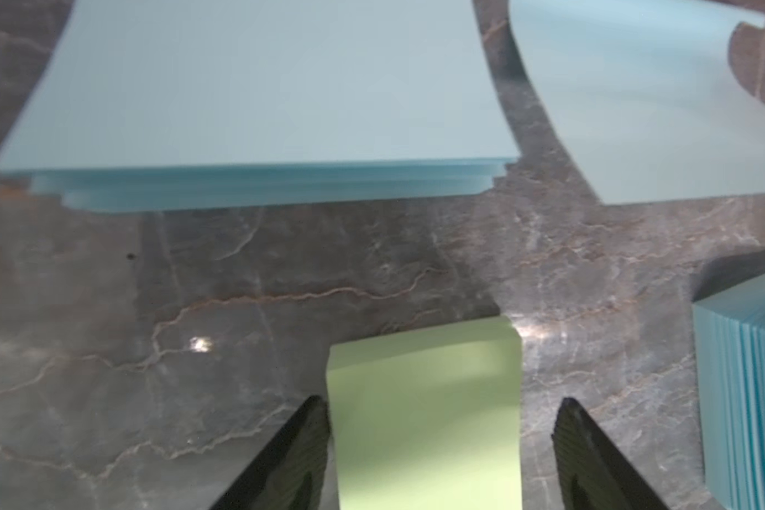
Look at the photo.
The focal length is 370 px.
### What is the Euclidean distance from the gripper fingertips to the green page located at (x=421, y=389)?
About 0.4 in straight-line.

